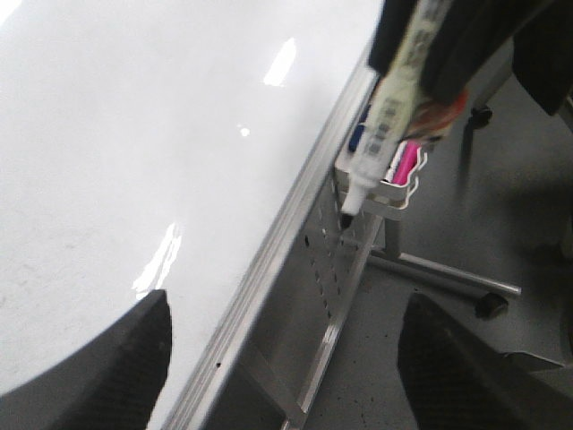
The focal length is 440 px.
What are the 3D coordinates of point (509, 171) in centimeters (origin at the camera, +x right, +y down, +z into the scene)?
(66.8, -7.6, 133.5)

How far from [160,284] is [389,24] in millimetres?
169

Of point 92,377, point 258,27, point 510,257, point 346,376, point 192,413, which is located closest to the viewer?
point 92,377

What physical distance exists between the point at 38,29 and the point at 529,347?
1.166 meters

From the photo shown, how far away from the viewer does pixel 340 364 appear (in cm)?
107.9

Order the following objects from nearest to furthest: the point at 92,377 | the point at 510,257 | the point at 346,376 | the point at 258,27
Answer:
the point at 92,377 < the point at 258,27 < the point at 346,376 < the point at 510,257

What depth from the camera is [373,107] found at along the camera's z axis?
0.557 ft

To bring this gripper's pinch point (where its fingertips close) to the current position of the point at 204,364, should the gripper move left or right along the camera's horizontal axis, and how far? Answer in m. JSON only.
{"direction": "left", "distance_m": 0.044}

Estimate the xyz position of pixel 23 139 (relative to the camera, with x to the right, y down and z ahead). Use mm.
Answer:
(-130, -28, 219)

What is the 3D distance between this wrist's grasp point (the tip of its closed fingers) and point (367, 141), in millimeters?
86

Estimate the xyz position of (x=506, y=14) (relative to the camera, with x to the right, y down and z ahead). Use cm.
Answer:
(7.4, -6.1, 15.0)

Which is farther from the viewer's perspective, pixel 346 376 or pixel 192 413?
pixel 346 376

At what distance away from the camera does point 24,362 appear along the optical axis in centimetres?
19.9

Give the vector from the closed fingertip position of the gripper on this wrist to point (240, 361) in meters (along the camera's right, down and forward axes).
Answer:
(-0.026, 0.059, 0.133)

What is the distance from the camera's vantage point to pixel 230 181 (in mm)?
271

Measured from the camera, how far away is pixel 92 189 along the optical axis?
9.08 inches

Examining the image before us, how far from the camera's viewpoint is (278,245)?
0.277 meters

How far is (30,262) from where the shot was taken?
0.687 feet

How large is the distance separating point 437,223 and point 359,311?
1.157 ft

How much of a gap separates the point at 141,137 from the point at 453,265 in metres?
1.106

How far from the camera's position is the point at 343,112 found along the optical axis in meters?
0.338

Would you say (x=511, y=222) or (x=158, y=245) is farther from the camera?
(x=511, y=222)

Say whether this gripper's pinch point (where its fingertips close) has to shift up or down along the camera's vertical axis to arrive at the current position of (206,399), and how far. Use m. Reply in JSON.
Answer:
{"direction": "down", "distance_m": 0.073}

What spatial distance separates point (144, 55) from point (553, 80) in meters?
0.832

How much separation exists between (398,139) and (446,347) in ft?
0.314

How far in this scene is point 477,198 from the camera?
1301 mm

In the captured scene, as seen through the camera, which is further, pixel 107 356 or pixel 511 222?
pixel 511 222
